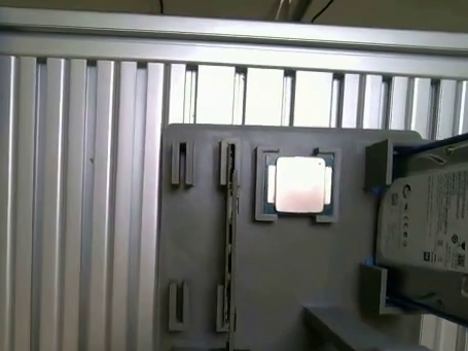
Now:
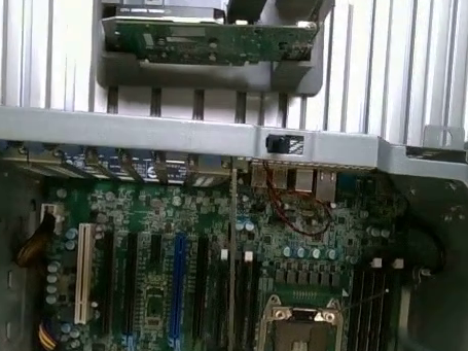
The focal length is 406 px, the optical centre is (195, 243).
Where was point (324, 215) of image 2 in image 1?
out of view
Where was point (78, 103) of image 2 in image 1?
out of view
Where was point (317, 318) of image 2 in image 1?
out of view
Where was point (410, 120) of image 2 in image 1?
out of view
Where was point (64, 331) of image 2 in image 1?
out of view
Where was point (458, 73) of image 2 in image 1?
out of view
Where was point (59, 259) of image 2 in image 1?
out of view
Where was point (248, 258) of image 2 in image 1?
out of view
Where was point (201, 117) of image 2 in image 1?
out of view
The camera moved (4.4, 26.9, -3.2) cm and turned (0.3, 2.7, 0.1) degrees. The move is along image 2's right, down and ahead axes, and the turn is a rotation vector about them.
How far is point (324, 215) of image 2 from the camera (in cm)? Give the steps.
In image 1: out of view, so can't triangulate
Depth by eye: about 36.5 cm
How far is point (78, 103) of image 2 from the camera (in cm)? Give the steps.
In image 1: out of view, so can't triangulate
Depth by eye: about 36.7 cm
